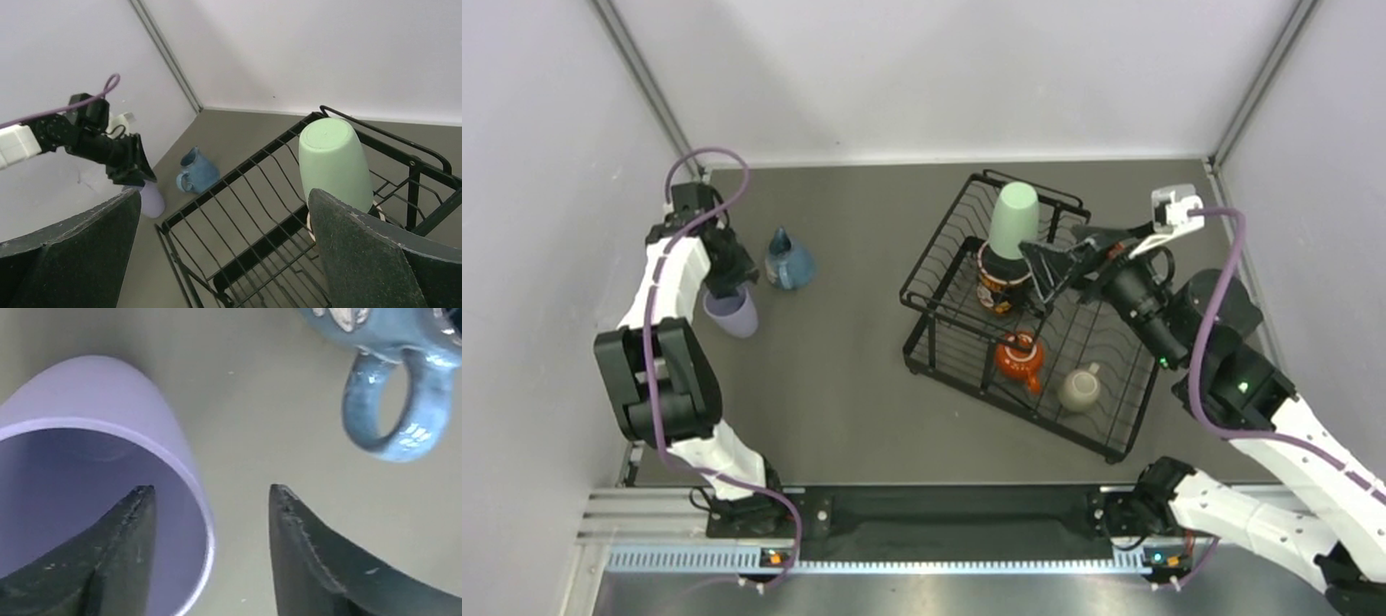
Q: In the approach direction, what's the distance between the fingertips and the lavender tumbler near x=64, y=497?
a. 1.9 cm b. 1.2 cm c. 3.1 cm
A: c. 3.1 cm
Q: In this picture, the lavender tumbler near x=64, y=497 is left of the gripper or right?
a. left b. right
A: a. left
